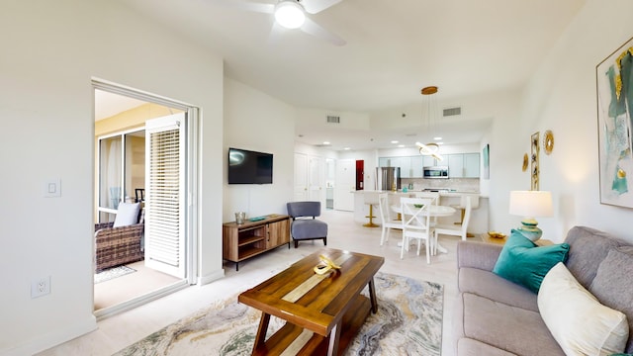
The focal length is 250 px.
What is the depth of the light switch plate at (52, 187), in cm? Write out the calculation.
Opposite edges: (52, 178), (52, 197)
True size ≈ 14.1 cm
Size in pixels = 197 − 178 = 19 px
Distance from the camera = focal length × true size ÷ size in pixels = 250 × 14.1 ÷ 19 = 185.5 cm
